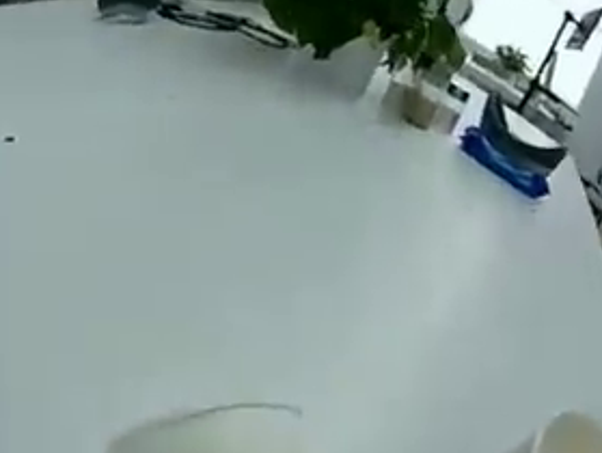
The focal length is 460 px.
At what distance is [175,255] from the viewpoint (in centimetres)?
27.6

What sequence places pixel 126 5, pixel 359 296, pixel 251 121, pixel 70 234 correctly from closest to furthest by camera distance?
1. pixel 70 234
2. pixel 359 296
3. pixel 251 121
4. pixel 126 5

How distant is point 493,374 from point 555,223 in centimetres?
52.5

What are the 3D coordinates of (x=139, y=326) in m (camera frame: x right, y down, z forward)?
(-0.083, 0.051, 0.221)

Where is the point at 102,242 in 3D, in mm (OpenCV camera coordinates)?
(-120, 8, 262)

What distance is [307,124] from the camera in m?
0.557

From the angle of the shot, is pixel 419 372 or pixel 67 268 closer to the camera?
pixel 67 268

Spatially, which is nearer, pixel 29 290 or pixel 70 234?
pixel 29 290

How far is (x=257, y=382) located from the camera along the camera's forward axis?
0.222 m

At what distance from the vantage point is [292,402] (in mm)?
221

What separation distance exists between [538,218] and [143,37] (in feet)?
2.279

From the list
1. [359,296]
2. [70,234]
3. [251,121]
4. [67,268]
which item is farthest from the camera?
[251,121]

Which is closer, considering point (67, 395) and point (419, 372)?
point (67, 395)

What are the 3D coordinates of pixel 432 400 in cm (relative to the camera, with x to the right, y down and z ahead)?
(8.6, 10.1, 26.3)

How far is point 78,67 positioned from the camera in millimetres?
498

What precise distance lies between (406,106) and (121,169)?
0.571m

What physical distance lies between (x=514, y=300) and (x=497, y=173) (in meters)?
0.395

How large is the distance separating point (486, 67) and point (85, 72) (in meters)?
3.911

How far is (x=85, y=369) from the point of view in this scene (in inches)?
7.39

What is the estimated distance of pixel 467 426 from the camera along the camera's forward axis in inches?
10.16

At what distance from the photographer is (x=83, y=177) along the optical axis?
1.018ft

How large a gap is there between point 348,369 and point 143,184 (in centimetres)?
19.8

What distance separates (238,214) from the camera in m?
0.339
